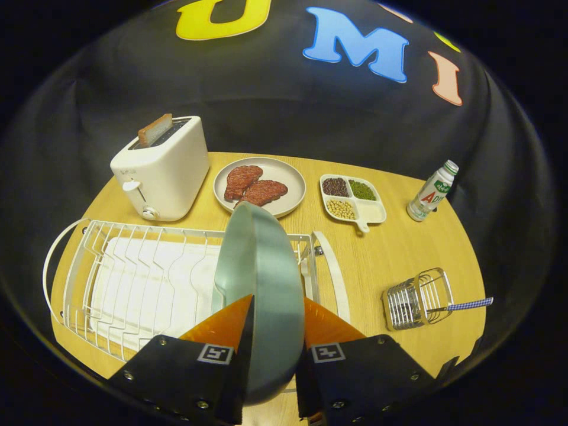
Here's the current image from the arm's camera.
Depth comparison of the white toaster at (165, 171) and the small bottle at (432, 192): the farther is the small bottle.
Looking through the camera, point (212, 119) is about 0.532 m away.
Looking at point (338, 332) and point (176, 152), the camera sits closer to point (338, 332).
